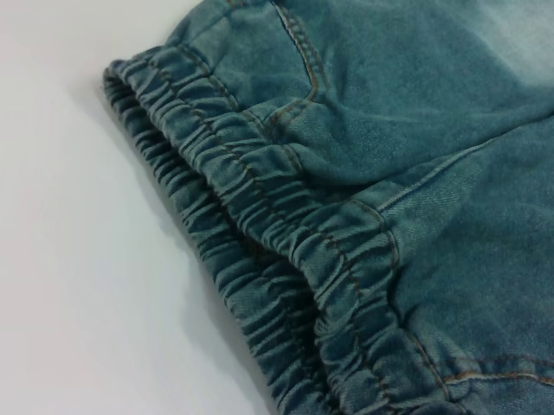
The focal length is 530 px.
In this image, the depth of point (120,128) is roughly 24.8cm.
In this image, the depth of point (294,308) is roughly 22.3cm.
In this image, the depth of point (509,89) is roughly 33.7cm.
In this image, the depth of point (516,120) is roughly 30.5cm.
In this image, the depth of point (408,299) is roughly 23.8cm.
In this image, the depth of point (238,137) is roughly 24.6cm.
